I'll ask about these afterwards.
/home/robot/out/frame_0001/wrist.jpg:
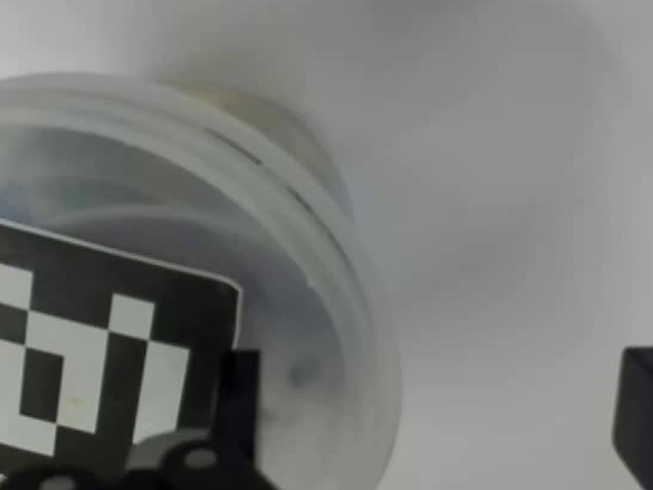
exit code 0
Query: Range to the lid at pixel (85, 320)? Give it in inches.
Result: 6.5 in
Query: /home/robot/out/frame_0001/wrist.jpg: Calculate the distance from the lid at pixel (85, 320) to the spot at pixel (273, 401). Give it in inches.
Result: 1.6 in
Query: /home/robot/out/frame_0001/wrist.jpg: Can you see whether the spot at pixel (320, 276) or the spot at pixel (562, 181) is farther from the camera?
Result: the spot at pixel (562, 181)
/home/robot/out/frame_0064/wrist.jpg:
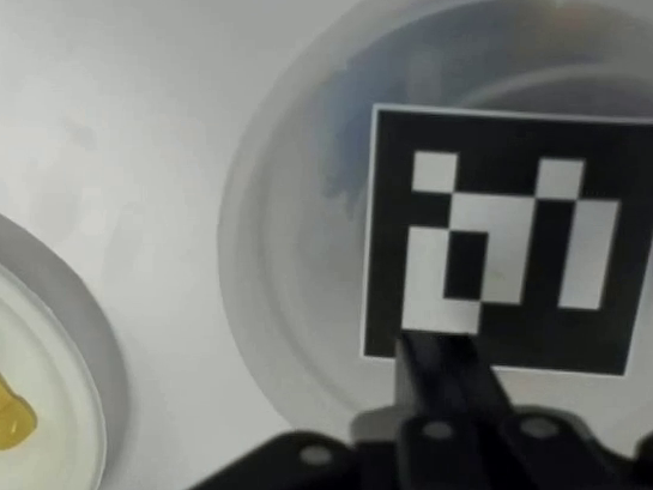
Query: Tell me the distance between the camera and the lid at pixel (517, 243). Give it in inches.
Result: 7.1 in
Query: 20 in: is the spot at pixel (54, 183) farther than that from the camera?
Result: no
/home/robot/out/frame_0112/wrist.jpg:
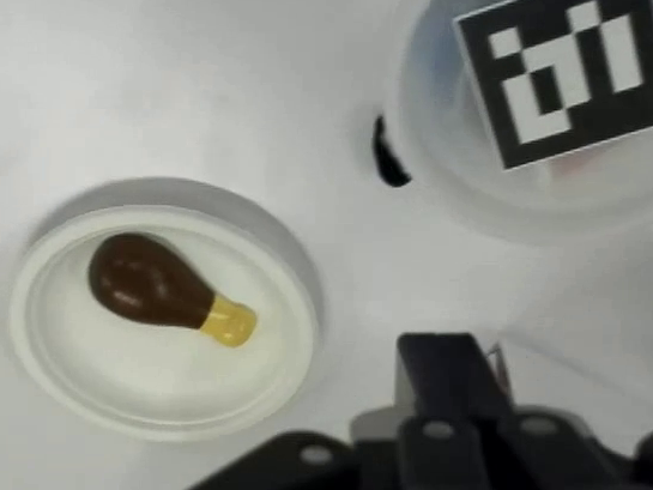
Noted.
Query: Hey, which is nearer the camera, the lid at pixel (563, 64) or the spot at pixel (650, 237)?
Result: the lid at pixel (563, 64)
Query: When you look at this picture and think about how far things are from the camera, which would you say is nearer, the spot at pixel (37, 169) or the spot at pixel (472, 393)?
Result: the spot at pixel (472, 393)
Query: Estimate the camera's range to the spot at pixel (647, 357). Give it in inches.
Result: 18.0 in
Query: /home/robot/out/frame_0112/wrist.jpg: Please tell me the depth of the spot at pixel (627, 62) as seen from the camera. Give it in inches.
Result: 10.9 in
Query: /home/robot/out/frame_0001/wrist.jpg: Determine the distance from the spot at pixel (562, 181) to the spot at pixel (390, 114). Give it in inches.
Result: 1.8 in
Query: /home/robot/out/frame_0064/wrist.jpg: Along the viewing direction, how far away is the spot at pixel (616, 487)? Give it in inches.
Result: 4.2 in
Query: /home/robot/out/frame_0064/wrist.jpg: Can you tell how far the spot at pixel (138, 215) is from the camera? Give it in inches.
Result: 11.0 in
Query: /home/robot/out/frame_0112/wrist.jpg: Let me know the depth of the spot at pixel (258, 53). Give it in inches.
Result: 14.1 in
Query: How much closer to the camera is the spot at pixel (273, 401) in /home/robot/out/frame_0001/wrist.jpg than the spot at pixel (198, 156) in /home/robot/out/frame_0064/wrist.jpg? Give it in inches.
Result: 3.7 in
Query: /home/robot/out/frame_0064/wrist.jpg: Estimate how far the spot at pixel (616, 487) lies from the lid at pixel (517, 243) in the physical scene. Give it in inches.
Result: 3.1 in
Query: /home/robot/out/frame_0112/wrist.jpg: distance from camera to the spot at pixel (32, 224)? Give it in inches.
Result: 15.9 in
